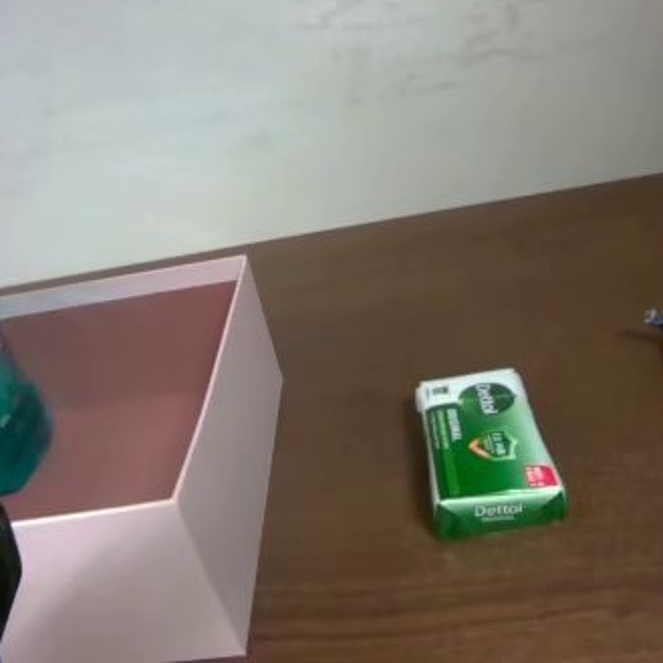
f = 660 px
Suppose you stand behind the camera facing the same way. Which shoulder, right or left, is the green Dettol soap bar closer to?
Right

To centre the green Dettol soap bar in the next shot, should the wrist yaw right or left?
Right

